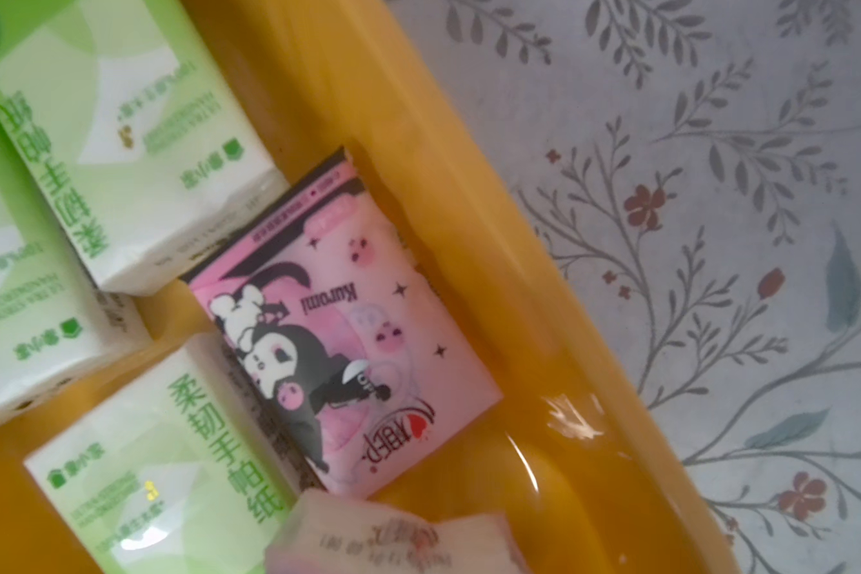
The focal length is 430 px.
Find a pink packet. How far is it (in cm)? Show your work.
Location: (365, 368)
Edges: (263, 213), (426, 455)
Size in the image = √((426 - 263)² + (455 - 213)²) = 292 px
Actual size ≈ 7.0 cm
Depth = focal length × actual size / size in the image = 430 × 7.0 / 292 = 10.3 cm
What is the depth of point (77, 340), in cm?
10.6
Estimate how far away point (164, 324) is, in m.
0.13
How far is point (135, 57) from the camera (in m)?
0.10
